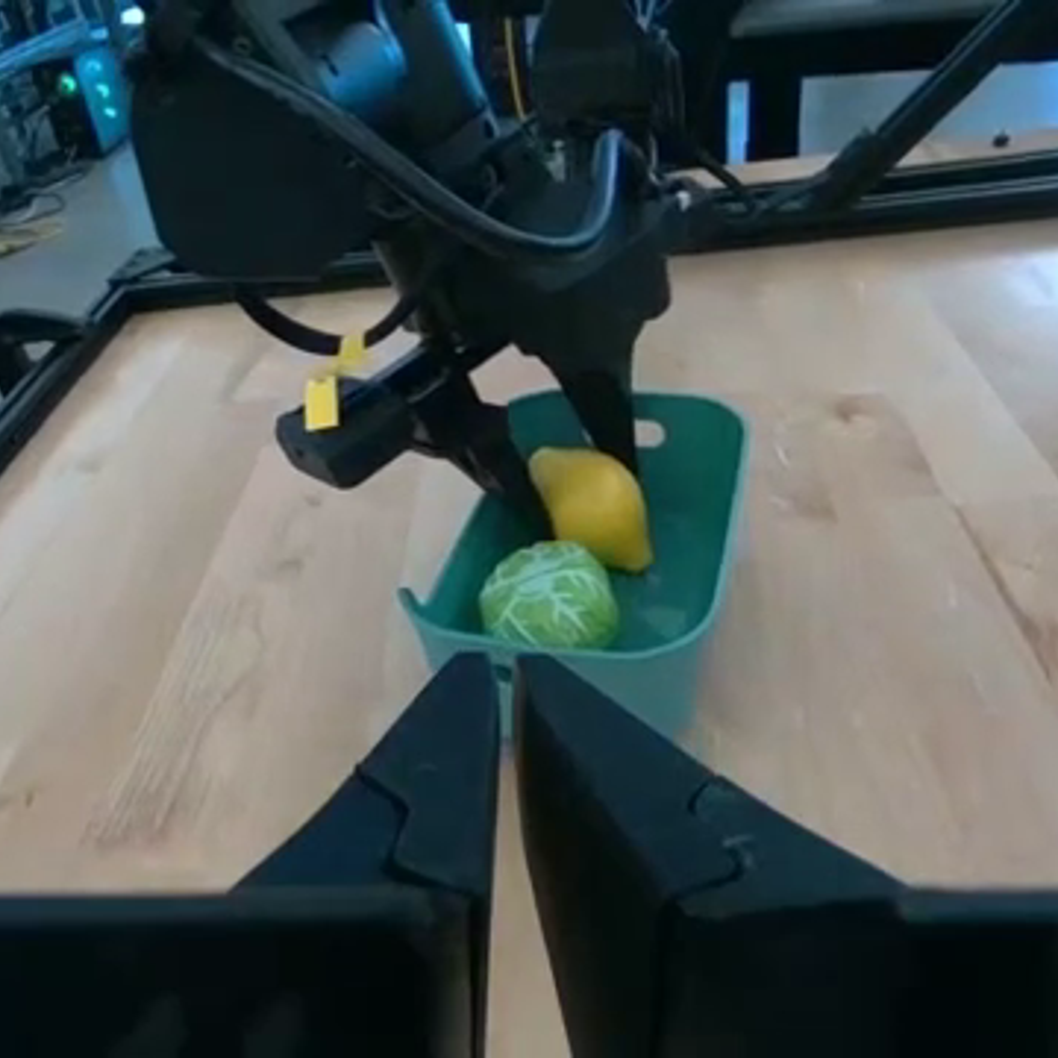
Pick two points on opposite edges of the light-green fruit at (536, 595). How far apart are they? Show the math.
Physical size ≈ 4.6 cm
Edges: (480, 595), (612, 595)
Size in pixels = 612 - 480 = 132 px
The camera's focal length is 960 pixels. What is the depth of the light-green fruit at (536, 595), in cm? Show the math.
Depth = focal length × physical size / size in pixels = 960 × 4.6 / 132 = 33.5 cm
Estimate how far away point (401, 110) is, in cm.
27.9
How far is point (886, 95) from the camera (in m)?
0.910
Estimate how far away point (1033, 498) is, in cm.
39.4
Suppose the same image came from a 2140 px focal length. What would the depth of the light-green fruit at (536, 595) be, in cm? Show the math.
Depth = focal length × physical size / size in pixels = 2140 × 4.6 / 132 = 74.6 cm
